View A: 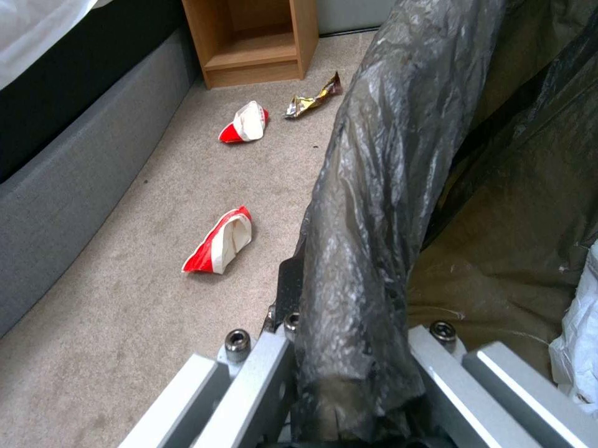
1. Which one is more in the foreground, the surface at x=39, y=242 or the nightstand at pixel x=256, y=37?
I'd say the surface at x=39, y=242.
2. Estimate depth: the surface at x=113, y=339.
53.4 cm, roughly.
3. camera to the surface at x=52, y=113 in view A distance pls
It's roughly 58.9 cm from the lens.
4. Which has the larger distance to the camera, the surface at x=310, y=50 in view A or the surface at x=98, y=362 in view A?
I'd go with the surface at x=310, y=50 in view A.
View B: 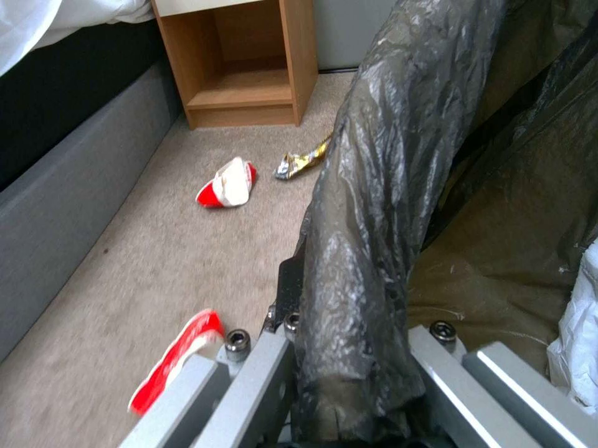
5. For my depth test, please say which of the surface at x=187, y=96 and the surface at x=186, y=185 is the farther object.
My answer is the surface at x=187, y=96.
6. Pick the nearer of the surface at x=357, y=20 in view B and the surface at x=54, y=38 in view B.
It's the surface at x=54, y=38 in view B.
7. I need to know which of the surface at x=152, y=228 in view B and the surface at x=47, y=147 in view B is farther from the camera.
I think the surface at x=152, y=228 in view B.
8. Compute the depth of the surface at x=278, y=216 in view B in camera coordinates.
68.2 cm.
